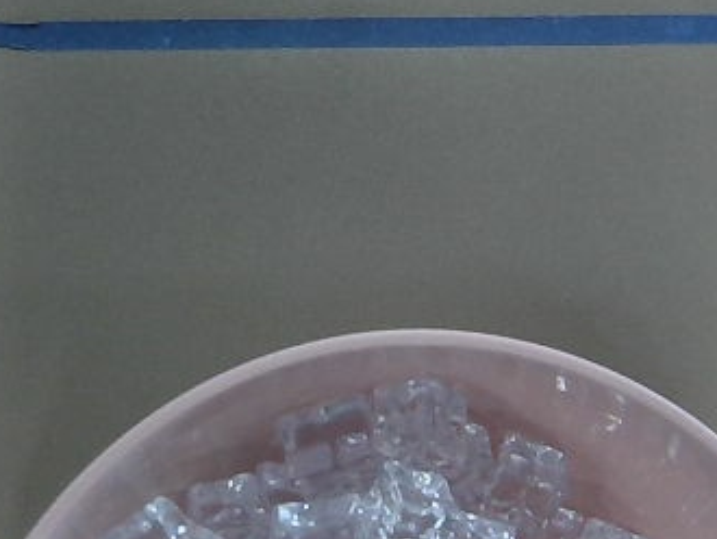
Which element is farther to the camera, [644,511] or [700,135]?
[700,135]

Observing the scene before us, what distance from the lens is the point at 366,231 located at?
32.4 centimetres

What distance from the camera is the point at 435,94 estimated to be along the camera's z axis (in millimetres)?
330

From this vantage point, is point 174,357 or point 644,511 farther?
point 174,357

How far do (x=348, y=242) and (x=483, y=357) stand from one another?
0.350 ft

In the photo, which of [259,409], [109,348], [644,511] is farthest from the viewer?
[109,348]

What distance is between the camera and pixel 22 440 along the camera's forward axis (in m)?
0.314

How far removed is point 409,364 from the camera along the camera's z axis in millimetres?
231

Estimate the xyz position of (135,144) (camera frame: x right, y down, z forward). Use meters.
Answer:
(-0.072, -0.041, 0.325)

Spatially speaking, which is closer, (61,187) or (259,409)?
(259,409)

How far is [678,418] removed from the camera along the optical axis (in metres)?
0.220

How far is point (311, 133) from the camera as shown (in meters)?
0.327

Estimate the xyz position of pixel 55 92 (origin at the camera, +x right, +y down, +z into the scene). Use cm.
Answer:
(-9.9, -5.8, 32.7)

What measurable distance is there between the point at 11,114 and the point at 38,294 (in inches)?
2.36

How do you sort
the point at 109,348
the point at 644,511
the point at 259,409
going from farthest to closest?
the point at 109,348, the point at 644,511, the point at 259,409

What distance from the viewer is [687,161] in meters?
0.329

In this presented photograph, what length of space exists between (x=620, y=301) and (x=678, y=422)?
107mm

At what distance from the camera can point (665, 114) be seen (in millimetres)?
331

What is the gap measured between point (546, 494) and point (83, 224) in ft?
0.543

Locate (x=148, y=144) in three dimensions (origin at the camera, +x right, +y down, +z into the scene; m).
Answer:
(-0.068, -0.041, 0.326)

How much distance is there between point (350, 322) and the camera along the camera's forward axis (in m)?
0.321

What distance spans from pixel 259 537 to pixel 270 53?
15.7 centimetres

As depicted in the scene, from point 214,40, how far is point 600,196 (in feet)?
0.449
